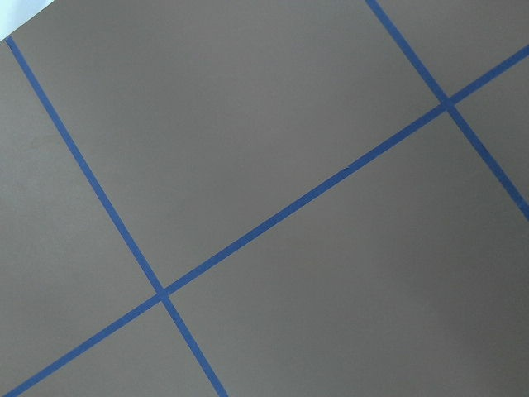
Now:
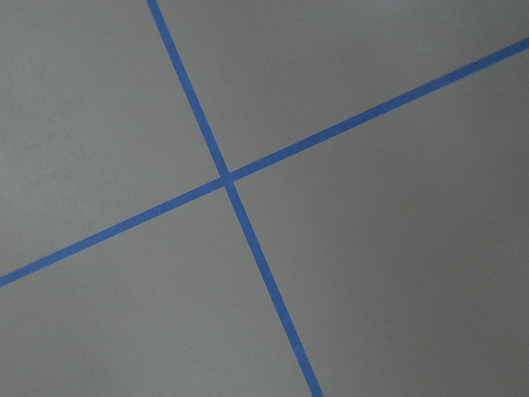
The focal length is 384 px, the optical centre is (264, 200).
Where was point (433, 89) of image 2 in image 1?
[317, 195]
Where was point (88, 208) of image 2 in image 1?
[51, 337]
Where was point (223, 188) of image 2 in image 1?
[160, 303]
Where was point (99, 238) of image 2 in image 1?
[66, 361]
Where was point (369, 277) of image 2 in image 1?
[291, 359]
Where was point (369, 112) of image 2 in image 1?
[268, 221]
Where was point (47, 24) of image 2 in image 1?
out of view
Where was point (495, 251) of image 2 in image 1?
[387, 323]
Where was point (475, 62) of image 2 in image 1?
[347, 167]
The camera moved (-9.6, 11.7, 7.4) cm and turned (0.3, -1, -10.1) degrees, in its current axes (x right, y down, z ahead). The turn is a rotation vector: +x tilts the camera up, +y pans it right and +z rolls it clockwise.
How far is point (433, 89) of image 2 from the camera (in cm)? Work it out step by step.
Same point in image 1: (317, 195)
Lens distortion: small
Corrected for the turn = (317, 195) rotated by (-0.3, 1, 10.1) degrees = (324, 207)
Disparity in y = 207 − 89 = 118 px
Pixels from centre = 207 − 200 = 7 px
Depth = (focal length × move down − pixels from centre × move ahead) / disparity = (384 × 11.7 − 7 × 7.4) / 118 = (4492.8 − 51.8) / 118 = 4441 / 118 = 37.6 cm
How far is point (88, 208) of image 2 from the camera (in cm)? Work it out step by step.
Same point in image 1: (51, 337)
Lens distortion: small
Corrected for the turn = (51, 337) rotated by (-0.3, 1, 10.1) degrees = (39, 299)
Disparity in y = 299 − 208 = 91 px
Pixels from centre = 299 − 200 = 99 px
Depth = (focal length × move down − pixels from centre × move ahead) / disparity = (384 × 11.7 − 99 × 7.4) / 91 = (4492.8 − 732.6) / 91 = 3760.2 / 91 = 41.3 cm
